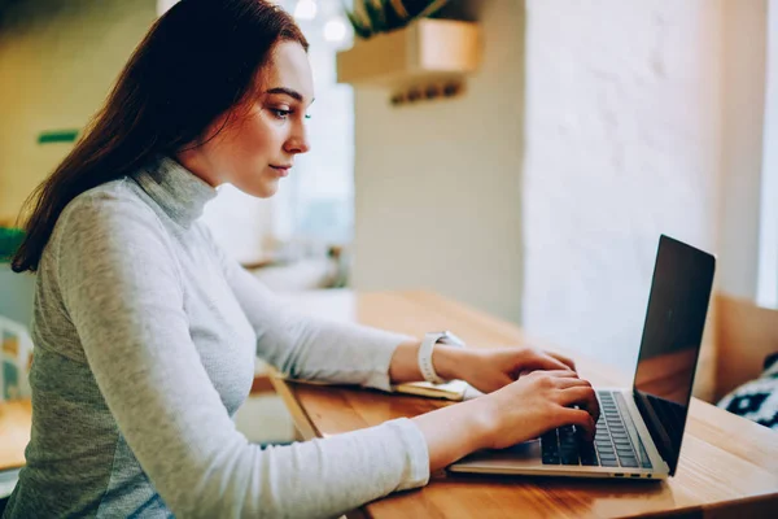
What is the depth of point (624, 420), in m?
0.806
